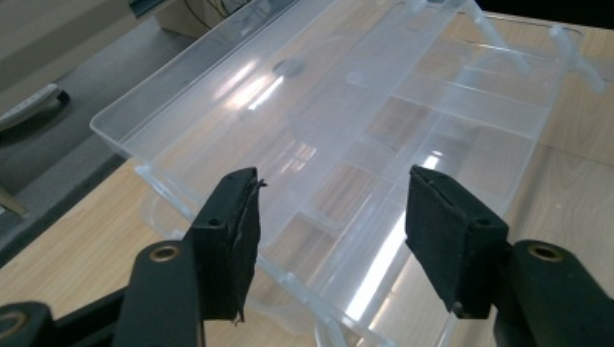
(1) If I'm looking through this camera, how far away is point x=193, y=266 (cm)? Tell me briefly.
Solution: In camera coordinates, point x=193, y=266 has a depth of 6.4 centimetres.
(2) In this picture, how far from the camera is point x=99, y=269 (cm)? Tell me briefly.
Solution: From where the picture was taken, point x=99, y=269 is about 34.7 centimetres away.
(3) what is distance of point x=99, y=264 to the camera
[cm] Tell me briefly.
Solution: The z-distance from the camera to point x=99, y=264 is 35.1 centimetres.
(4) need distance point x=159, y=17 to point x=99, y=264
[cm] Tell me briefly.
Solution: The distance separating point x=159, y=17 and point x=99, y=264 is roughly 184.1 centimetres.
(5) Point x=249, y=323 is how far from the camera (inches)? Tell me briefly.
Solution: From where the picture was taken, point x=249, y=323 is about 11.5 inches away.
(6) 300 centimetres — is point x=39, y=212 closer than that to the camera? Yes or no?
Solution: yes
